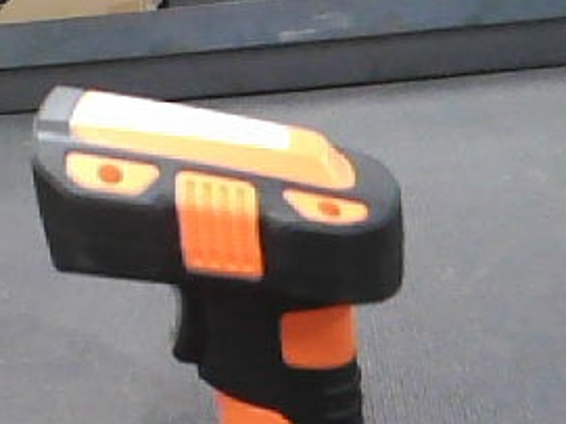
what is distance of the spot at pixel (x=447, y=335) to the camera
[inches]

About 20.2 in.

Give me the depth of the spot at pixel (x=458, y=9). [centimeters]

Looks like 85.6 cm.

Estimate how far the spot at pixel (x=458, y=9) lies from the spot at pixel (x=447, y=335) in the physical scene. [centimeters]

Straight line: 41.4 cm.

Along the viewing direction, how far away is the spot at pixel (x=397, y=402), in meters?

The depth is 0.465 m.

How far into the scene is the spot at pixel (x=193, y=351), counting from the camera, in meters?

It's roughly 0.305 m from the lens.

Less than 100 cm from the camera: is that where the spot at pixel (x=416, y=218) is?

yes

